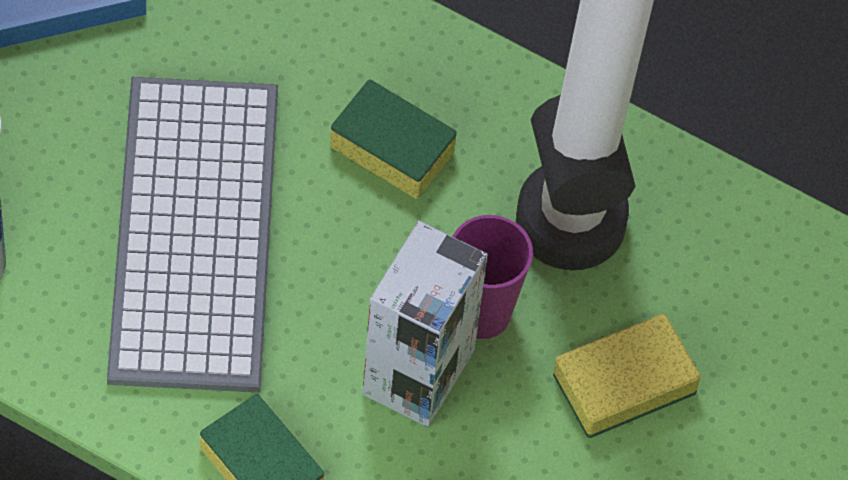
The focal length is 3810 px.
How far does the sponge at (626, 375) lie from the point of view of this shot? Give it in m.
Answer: About 3.22 meters.
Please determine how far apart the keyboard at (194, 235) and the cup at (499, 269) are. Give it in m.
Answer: Roughly 0.27 meters.
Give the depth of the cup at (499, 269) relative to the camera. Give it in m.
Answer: The cup at (499, 269) sits about 3.25 meters away.
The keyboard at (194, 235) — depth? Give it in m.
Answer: 3.28 meters, roughly.
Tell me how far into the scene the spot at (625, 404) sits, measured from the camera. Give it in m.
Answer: 3.21 meters from the camera.
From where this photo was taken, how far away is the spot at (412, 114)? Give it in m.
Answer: Roughly 3.33 meters from the viewpoint.
